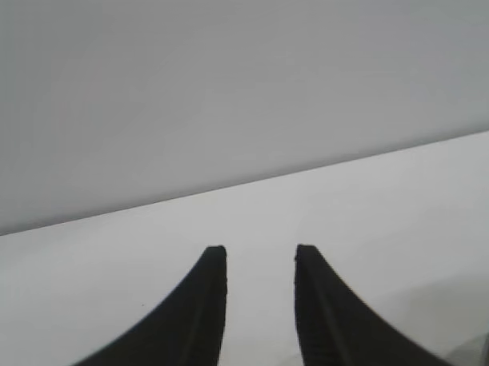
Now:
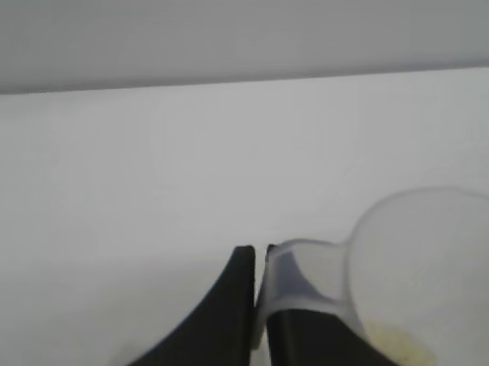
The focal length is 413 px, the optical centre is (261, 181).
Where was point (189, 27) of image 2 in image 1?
[144, 159]
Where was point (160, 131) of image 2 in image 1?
[136, 257]
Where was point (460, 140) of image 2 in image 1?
[348, 232]
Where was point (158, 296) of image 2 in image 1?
out of view
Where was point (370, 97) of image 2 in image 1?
[287, 197]
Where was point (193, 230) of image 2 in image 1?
hidden
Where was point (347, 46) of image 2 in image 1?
[268, 147]
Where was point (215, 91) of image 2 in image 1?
[172, 208]
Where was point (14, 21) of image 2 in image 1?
[9, 183]
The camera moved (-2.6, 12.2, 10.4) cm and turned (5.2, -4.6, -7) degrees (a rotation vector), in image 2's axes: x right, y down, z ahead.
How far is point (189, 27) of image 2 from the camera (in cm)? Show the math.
Same point in image 1: (144, 159)
Lens distortion: small
Corrected for the turn = (144, 159) rotated by (-5.2, 4.6, 7) degrees = (180, 185)
Parallax in y = 185 − 27 = 158 px
Pixels from centre = 185 − 181 = 4 px
Depth = (focal length × move down − pixels from centre × move ahead) / parallax = (413 × 12.2 − 4 × 10.4) / 158 = (5038.6 − 41.6) / 158 = 4997 / 158 = 31.6 cm
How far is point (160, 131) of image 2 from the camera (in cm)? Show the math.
Same point in image 1: (136, 257)
Lens distortion: small
Corrected for the turn = (136, 257) rotated by (-5.2, 4.6, 7) degrees = (159, 280)
Parallax in y = 280 − 131 = 149 px
Pixels from centre = 280 − 181 = 99 px
Depth = (focal length × move down − pixels from centre × move ahead) / parallax = (413 × 12.2 − 99 × 10.4) / 149 = (5038.6 − 1029.6) / 149 = 4009 / 149 = 26.9 cm
